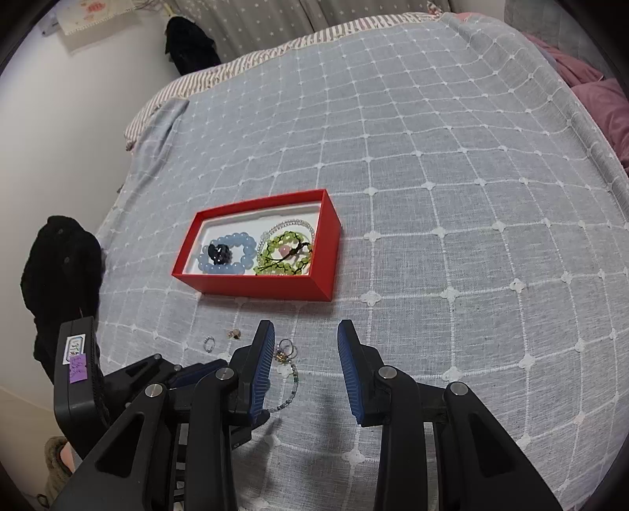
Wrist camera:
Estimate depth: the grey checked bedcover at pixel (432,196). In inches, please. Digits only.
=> 9.6
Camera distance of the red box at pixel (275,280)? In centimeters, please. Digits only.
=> 20.3
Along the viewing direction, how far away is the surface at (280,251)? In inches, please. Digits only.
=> 9.1
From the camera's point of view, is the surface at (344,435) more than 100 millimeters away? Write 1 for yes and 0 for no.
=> 1
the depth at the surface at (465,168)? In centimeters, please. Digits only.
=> 24.4
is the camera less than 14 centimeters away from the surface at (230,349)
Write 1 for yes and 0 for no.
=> 0
